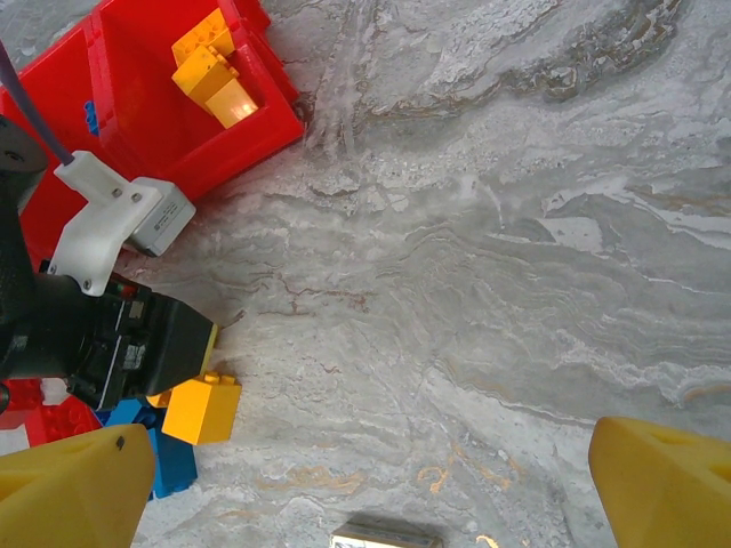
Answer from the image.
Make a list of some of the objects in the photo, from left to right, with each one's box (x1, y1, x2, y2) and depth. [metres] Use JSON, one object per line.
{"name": "red toy block", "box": [21, 0, 304, 263], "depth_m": 0.323}
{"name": "blue toy block", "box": [85, 100, 99, 137], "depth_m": 0.385}
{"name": "red plastic bin", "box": [91, 0, 303, 199], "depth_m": 0.340}
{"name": "blue toy block", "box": [148, 426, 198, 498], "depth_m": 0.299}
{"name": "yellow toy block", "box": [162, 372, 242, 445], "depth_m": 0.285}
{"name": "yellow toy block", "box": [172, 9, 235, 66], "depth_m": 0.374}
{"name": "yellow toy block", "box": [172, 47, 240, 111], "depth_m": 0.357}
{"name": "yellow toy block", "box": [206, 80, 258, 129], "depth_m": 0.347}

